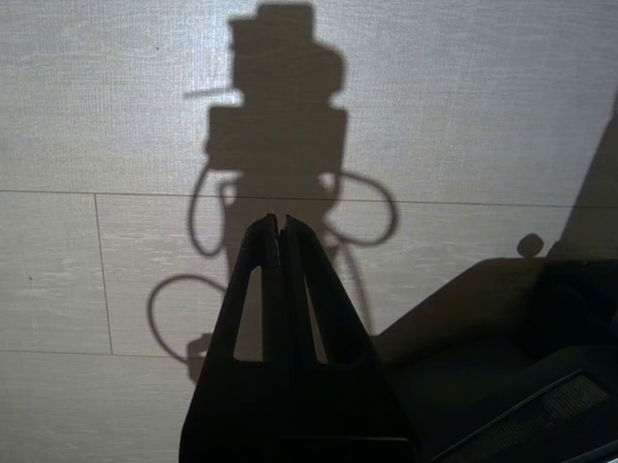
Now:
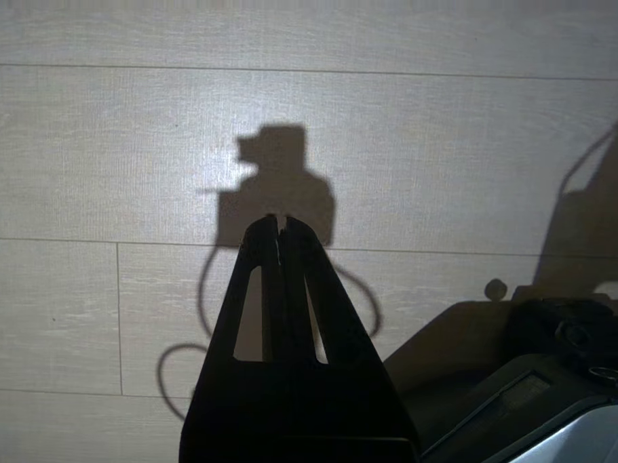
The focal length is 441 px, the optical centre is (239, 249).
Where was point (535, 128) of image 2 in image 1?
[611, 49]
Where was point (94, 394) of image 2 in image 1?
[83, 354]
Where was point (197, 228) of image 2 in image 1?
[187, 176]
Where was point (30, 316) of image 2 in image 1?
[4, 276]
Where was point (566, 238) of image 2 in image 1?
out of view
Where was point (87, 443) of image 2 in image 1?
[81, 400]
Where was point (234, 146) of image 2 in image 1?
[230, 75]
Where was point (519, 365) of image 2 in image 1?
[566, 359]
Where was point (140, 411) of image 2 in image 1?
[133, 370]
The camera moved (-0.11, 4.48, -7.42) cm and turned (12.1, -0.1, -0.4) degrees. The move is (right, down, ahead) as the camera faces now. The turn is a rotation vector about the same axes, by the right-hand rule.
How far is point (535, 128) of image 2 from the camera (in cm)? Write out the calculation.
In image 1: (611, 49)
Lens distortion: small
With the camera's turn undone = (611, 49) rotated by (-12.1, 0.1, 0.4) degrees = (588, 155)
Disparity in x = 588 - 535 = 53 px
Pixels from centre = 588 - 239 = 349 px
Depth = (focal length * move right - pixels from centre * move ahead) / disparity = (441 * (-0.11) - 349 * (-7.42)) / 53 = (-48.51 - (-2589.58)) / 53 = 2541.07 / 53 = 47.9 cm
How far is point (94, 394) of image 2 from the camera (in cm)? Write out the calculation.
In image 1: (83, 354)
Lens distortion: small
With the camera's turn undone = (83, 354) rotated by (-12.1, 0.1, 0.4) degrees = (71, 458)
Disparity in y = 458 - 394 = 64 px
Pixels from centre = 458 - 249 = 209 px
Depth = (focal length * move down - pixels from centre * move ahead) / disparity = (441 * 4.48 - 209 * (-7.42)) / 64 = (1975.68 - (-1550.78)) / 64 = 3526.46 / 64 = 55.1 cm
